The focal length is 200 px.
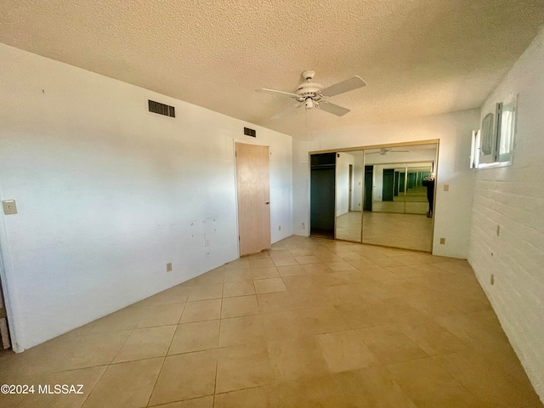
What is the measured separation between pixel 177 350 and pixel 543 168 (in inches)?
123

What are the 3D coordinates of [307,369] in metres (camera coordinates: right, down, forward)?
(0.27, 1.25, 1.54)

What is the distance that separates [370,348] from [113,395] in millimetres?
1937

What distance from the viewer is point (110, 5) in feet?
4.29

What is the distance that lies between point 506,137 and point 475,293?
6.08 ft

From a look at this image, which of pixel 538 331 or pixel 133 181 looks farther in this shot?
pixel 133 181

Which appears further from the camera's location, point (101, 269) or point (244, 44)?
point (101, 269)

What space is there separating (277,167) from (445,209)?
3358mm

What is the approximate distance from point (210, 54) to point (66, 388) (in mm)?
2805

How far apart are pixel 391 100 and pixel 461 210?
7.70 ft

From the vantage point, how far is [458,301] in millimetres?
2377

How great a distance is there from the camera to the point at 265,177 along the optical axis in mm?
4309

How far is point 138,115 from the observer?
2.44m

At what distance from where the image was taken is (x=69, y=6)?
1306mm

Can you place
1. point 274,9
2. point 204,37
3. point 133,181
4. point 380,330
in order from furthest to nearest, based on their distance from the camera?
point 133,181
point 380,330
point 204,37
point 274,9

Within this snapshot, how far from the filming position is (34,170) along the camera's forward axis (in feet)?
5.84

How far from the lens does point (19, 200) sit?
1.72 meters

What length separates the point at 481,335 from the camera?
1853 mm

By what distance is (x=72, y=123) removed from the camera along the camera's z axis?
196 cm

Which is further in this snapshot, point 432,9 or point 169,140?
point 169,140

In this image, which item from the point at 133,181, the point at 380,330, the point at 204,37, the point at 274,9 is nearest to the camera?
the point at 274,9

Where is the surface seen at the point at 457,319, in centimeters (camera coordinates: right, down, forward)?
(188, 117, 207)

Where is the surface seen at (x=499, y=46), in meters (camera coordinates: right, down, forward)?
(1.97, -1.37, 1.77)
